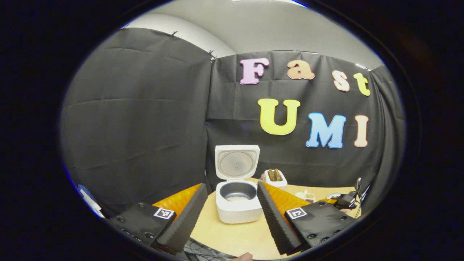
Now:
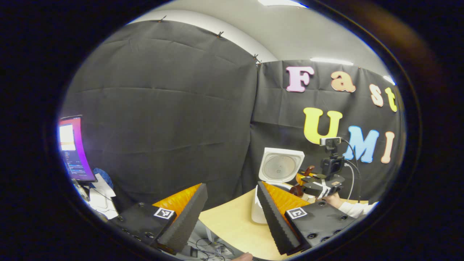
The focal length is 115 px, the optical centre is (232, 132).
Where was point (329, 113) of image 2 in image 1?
[285, 102]
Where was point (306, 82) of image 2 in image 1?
[260, 74]
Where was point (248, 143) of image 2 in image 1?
[206, 141]
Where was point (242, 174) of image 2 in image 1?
[207, 174]
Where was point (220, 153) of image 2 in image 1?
[178, 156]
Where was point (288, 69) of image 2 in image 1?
[241, 62]
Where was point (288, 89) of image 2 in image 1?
[241, 82]
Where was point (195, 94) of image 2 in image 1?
[143, 99]
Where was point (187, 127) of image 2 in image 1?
[139, 134]
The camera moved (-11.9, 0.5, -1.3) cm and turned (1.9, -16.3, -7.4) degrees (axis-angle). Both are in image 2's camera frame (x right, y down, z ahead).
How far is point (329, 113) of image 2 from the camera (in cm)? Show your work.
In image 1: (285, 102)
Lens distortion: too large to triangulate
Depth by eye ≈ 73.8 cm
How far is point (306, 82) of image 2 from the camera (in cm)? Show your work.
In image 1: (260, 74)
Lens distortion: too large to triangulate
Depth by eye ≈ 89.6 cm
